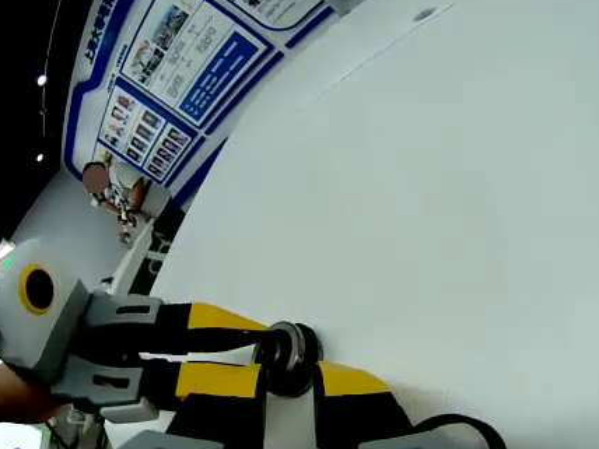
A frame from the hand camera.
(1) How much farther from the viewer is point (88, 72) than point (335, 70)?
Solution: 176.2 centimetres
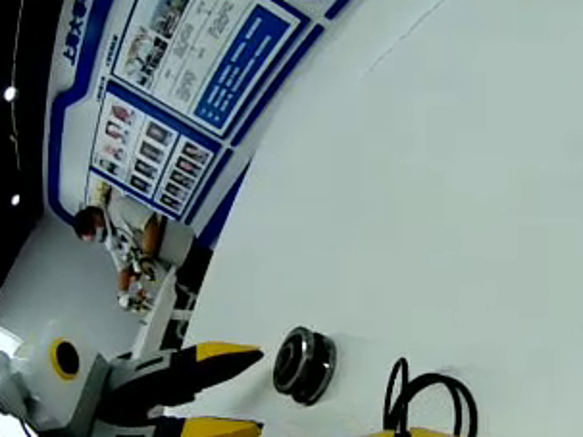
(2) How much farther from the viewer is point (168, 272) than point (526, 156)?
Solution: 221.6 centimetres
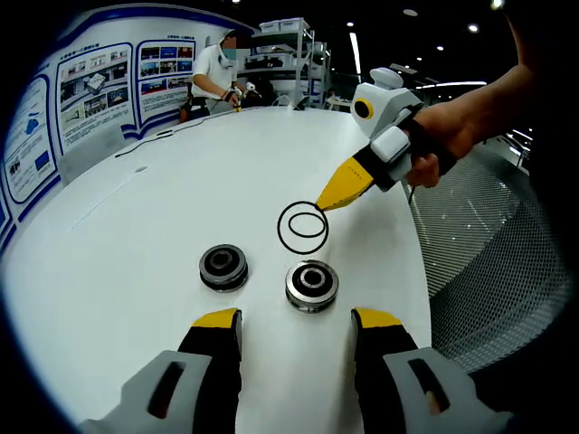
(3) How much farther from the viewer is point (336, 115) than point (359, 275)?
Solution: 100.4 centimetres
